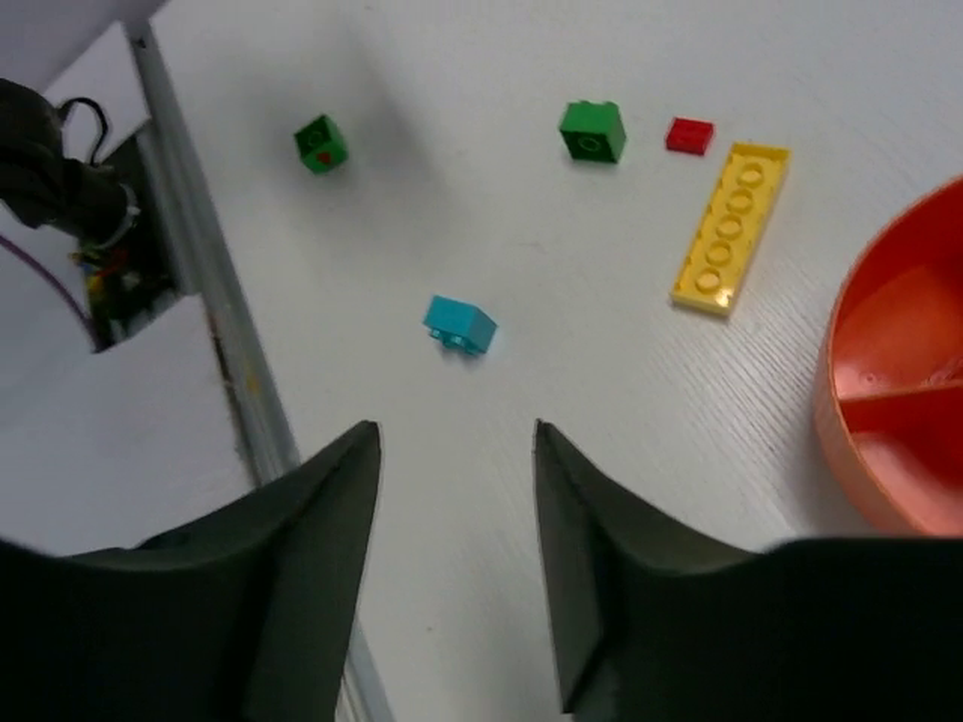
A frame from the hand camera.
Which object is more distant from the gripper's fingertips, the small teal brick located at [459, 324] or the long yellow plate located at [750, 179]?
the long yellow plate

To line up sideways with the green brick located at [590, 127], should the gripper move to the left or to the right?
right

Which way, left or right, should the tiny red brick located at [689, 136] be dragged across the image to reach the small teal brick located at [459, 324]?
left

